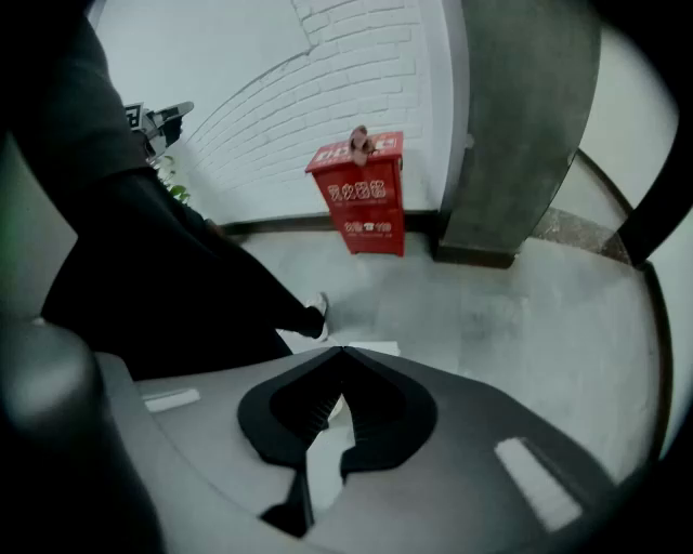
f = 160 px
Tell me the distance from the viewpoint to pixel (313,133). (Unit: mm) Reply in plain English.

The picture puts pixel (313,133) at a depth of 581 millimetres.

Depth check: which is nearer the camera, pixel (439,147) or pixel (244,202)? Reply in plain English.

Looking at pixel (439,147) and pixel (244,202), what sits nearer the lens is pixel (439,147).

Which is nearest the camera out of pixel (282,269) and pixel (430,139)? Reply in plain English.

Between pixel (282,269) and pixel (430,139), the one closer to the camera is pixel (430,139).

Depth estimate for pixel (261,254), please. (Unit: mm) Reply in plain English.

In this image, the depth of pixel (261,254) is roughly 1233 millimetres.

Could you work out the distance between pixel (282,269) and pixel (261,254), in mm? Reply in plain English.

From pixel (282,269) to pixel (261,254) it is 304 millimetres.

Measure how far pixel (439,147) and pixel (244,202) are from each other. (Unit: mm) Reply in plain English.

Going straight from pixel (439,147) to pixel (244,202) covers 1277 millimetres.

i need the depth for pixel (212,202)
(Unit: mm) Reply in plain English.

Seen from the camera, pixel (212,202) lies at a depth of 1109 millimetres.

